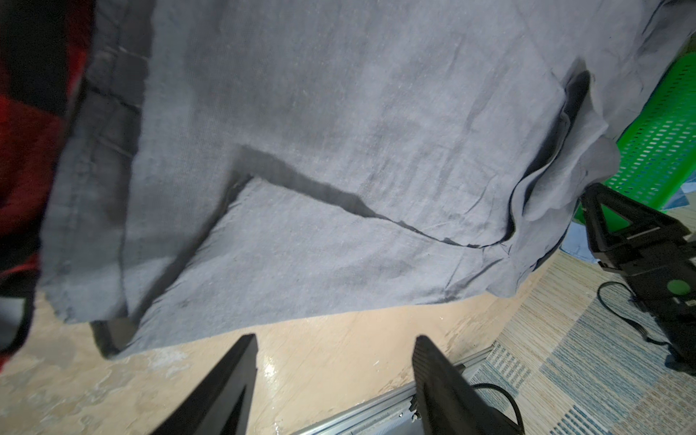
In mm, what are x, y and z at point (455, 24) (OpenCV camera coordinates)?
(73, -103, 144)

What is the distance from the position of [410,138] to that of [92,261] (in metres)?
0.17

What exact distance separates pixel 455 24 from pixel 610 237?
1.081 ft

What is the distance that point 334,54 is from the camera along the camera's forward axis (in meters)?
0.11

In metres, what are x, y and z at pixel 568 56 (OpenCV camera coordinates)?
(0.223, -0.136, 0.230)

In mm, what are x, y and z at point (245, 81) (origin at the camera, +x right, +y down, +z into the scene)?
(-31, -43, 86)

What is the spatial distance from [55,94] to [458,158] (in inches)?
8.90

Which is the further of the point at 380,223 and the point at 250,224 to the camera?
the point at 380,223

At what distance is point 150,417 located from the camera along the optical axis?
0.16 m

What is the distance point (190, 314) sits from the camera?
12.3 centimetres

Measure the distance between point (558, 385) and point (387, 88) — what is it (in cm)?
90.3

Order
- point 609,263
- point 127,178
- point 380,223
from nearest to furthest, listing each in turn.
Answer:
point 127,178 < point 380,223 < point 609,263

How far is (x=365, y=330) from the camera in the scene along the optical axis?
26.4 centimetres

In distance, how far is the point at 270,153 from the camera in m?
0.10

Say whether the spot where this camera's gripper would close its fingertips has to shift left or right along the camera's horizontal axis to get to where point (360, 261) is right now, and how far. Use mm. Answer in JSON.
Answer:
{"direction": "right", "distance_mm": 21}

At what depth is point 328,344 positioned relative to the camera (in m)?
0.24

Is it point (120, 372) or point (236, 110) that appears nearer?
point (236, 110)

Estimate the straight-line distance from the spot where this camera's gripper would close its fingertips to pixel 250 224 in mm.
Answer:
60

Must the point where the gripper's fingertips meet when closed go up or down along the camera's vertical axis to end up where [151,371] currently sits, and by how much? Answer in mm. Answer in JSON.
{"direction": "down", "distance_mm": 41}

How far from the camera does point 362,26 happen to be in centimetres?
11.1

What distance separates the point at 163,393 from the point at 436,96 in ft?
0.84

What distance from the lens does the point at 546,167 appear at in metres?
0.28

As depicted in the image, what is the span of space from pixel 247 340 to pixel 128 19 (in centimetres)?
9.8

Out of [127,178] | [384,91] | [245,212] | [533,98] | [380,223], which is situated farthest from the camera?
[533,98]

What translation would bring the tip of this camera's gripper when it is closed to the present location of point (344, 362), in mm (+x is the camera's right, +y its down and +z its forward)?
(12, 109, 178)

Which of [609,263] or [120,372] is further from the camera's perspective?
[609,263]

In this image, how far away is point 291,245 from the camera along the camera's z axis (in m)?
0.14
